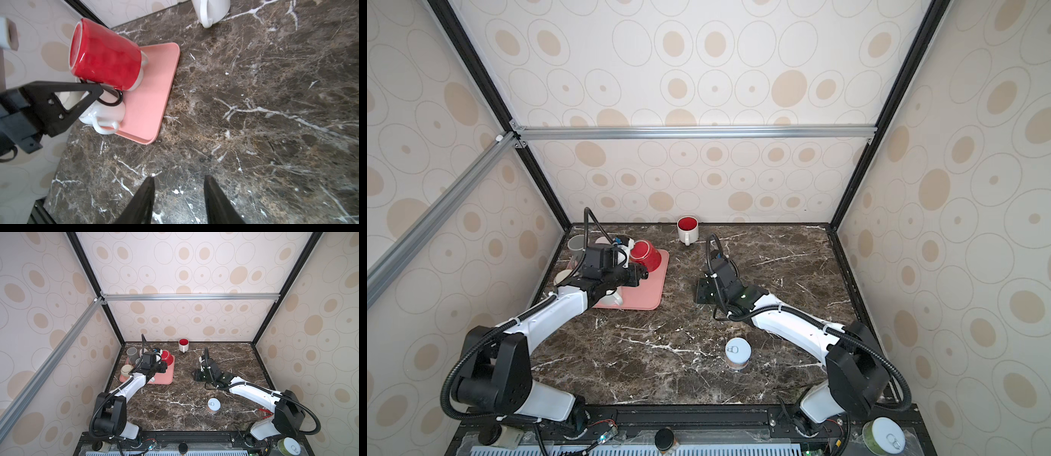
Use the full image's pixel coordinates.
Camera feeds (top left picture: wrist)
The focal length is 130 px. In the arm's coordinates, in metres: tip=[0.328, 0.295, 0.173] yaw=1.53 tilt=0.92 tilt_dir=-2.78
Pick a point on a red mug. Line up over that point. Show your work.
Red mug: at (105, 56)
Going straight down, the gripper lands at: (219, 169)
Offset right in the image ≈ -0.126 m
Offset up in the image ≈ 0.160 m
Image right, in the arm's axes = (cos(yaw), sin(yaw)) = (cos(1.53), sin(1.53)) = (0.041, 0.999)
Image up, in the arm's axes = (-sin(yaw), cos(yaw)) = (-0.999, 0.041)
Move = offset right × image right + offset up × image up = -0.126 × (0.041, 0.999) + 0.160 × (-0.999, 0.041) = (-0.165, -0.119) m
Goal = tip + move = (0.328, 0.295) + (-0.165, -0.119) = (0.163, 0.176) m
Distance to move = √((-0.165)² + (-0.119)²) = 0.203 m
Lined up already (within 0.02 m)? 0.203 ≥ 0.02, so no
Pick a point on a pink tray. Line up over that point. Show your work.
Pink tray: at (155, 93)
Going straight down, the gripper lands at: (219, 169)
Offset right in the image ≈ -0.147 m
Offset up in the image ≈ 0.177 m
Image right, in the arm's axes = (cos(yaw), sin(yaw)) = (cos(1.53), sin(1.53)) = (0.041, 0.999)
Image up, in the arm's axes = (-sin(yaw), cos(yaw)) = (-0.999, 0.041)
Move = offset right × image right + offset up × image up = -0.147 × (0.041, 0.999) + 0.177 × (-0.999, 0.041) = (-0.183, -0.140) m
Goal = tip + move = (0.328, 0.295) + (-0.183, -0.140) = (0.145, 0.155) m
Distance to move = √((-0.183)² + (-0.140)²) = 0.230 m
Lined up already (within 0.02 m)? 0.230 ≥ 0.02, so no
